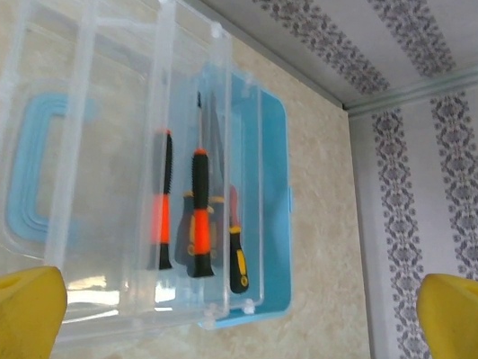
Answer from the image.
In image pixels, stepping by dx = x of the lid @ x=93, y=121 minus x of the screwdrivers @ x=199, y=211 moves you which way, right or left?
Left
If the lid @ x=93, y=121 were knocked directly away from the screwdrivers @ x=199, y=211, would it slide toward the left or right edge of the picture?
Left
